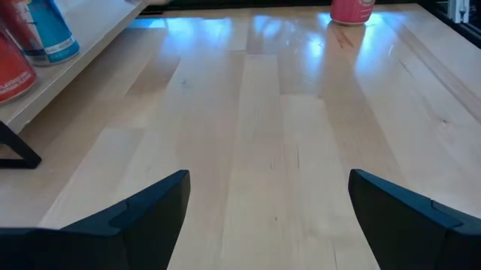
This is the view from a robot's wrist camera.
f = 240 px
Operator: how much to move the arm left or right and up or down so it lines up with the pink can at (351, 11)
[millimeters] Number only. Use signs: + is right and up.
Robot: (161, 114)
